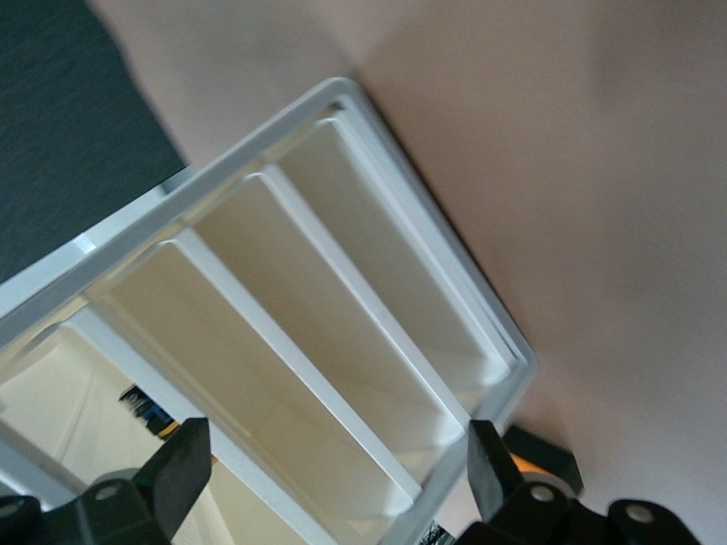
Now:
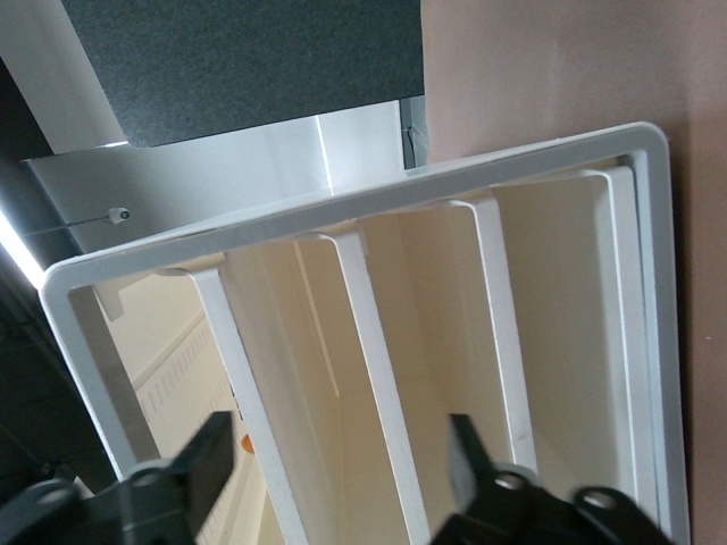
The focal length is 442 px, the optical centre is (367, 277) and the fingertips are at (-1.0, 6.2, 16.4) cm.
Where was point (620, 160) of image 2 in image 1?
[335, 107]
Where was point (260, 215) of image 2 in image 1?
[93, 251]
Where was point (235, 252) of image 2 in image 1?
[92, 287]
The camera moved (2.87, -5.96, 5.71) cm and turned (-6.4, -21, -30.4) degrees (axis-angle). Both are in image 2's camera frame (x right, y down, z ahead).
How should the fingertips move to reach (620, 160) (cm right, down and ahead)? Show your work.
Match in image 1: (335, 107)
Lens distortion: small
Without the rotation = (335, 107) rotated by (6.4, 21, 30.4) degrees = (616, 87)
Shift in y = 87 − 160 = -73 px
Pixels from centre = 87 − 277 = -190 px
Depth = (focal length × move down − pixels from centre × move ahead) / shift = (442 × (-5.96) − (-190) × 5.71) / (-73) = (-2634.32 − (-1084.9)) / (-73) = -1549.42 / (-73) = 21.2 cm
Right of the camera ≈ 12.3 cm
Down from the camera ≈ -5.7 cm
From the fingertips = (right, down, depth) − fingertips = (12.3, -5.7, 21.2) − (-1.0, 6.2, 16.4) = (13.3, -11.9, 4.8) cm
Between the fingers? no
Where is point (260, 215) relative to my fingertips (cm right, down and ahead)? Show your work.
Match in image 1: (93, 251)
Lens distortion: small
Without the rotation = (93, 251) rotated by (6.4, 21, 30.4) degrees = (328, 126)
Shift in y = 126 − 215 = -89 px
Pixels from centre = 126 − 277 = -151 px
Depth = (focal length × move down − pixels from centre × move ahead) / shift = (442 × (-5.96) − (-151) × 5.71) / (-89) = (-2634.32 − (-862.21)) / (-89) = -1772.11 / (-89) = 19.9 cm
Right of the camera = (x − centre x) × depth / focal length = (260 − 367) × 19.9 / 442 = -4.8 cm
Down from the camera = (y − centre y) × depth / focal length = (215 − 277) × 19.9 / 442 = -2.8 cm
From the fingertips = (right, down, depth) − fingertips = (-4.8, -2.8, 19.9) − (-1.0, 6.2, 16.4) = (-3.8, -9.0, 3.5) cm
Between the fingers? no
